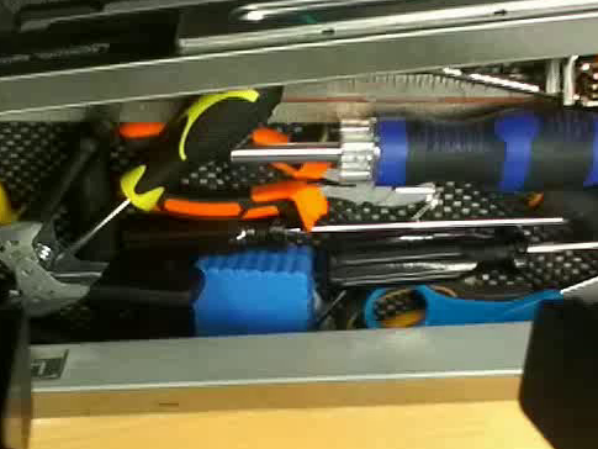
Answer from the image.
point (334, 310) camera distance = 54 centimeters
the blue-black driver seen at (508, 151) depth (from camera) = 49 centimeters
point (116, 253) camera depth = 51 centimeters
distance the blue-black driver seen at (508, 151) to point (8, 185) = 28 centimeters
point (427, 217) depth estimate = 52 centimeters
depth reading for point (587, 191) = 51 centimeters
